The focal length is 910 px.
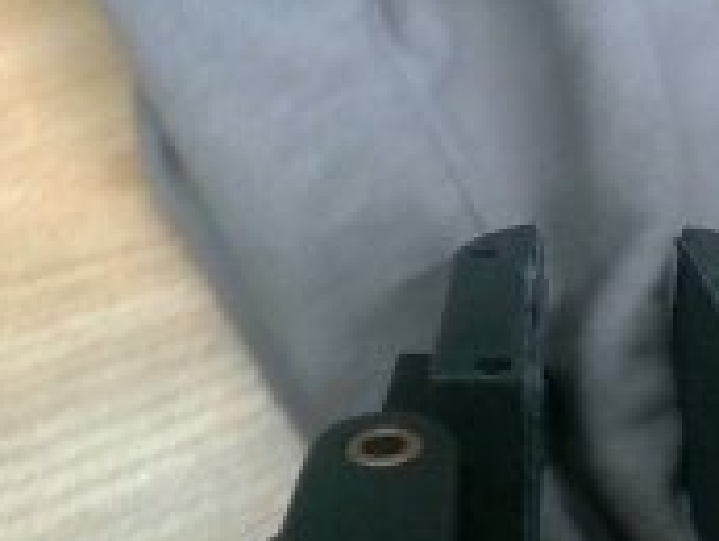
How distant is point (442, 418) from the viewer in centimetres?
7.6

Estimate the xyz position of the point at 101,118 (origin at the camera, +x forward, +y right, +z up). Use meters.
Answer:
(0.144, -0.038, 0.023)

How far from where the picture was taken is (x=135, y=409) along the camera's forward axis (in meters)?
0.122

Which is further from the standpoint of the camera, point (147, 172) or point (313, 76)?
point (147, 172)

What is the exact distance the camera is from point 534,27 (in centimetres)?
11.7

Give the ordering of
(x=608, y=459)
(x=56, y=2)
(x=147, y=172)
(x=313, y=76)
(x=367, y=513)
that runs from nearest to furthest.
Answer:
(x=367, y=513), (x=608, y=459), (x=313, y=76), (x=147, y=172), (x=56, y=2)

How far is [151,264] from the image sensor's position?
5.16 inches

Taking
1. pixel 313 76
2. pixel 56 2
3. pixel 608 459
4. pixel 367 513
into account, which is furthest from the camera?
pixel 56 2

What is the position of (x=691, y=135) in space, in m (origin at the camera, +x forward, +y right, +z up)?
(0.111, 0.043, 0.017)

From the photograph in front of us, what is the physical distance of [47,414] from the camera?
0.123 m

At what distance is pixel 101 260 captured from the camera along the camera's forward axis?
13.3 centimetres

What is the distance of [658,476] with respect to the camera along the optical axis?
8.8cm

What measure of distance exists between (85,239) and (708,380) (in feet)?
0.293

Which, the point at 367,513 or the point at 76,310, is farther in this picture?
the point at 76,310

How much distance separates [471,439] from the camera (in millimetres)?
76

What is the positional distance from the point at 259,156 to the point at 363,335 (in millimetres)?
24

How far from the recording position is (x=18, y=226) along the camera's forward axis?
0.137m

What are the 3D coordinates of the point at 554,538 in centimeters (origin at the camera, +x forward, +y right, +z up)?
(8.8, 2.0, -2.7)

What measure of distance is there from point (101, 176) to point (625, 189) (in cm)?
7.7

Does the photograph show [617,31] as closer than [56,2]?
Yes

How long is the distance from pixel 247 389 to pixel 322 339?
0.019 meters

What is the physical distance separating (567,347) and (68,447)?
0.212ft
